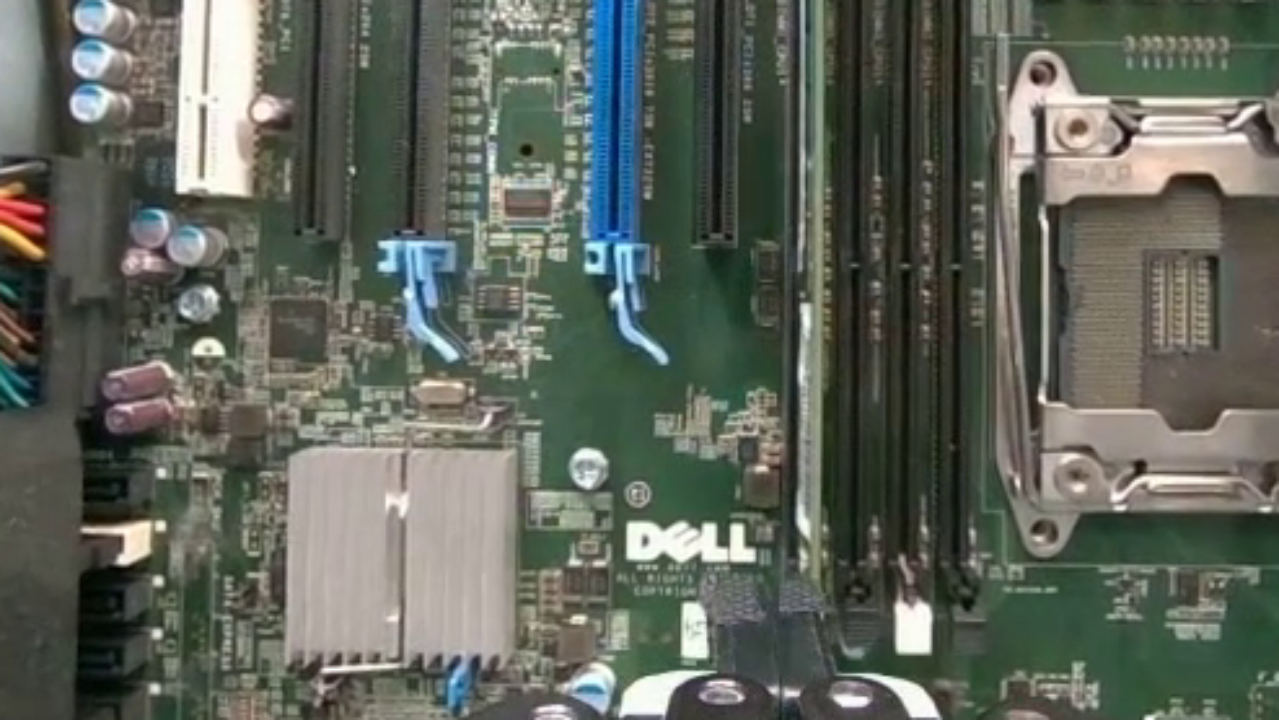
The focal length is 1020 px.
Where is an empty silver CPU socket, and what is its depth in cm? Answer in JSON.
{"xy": [1176, 283], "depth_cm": 21.0}
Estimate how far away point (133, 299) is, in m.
0.21
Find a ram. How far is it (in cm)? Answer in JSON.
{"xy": [801, 224], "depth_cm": 20.1}
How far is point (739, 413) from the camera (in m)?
0.21
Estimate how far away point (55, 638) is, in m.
0.18
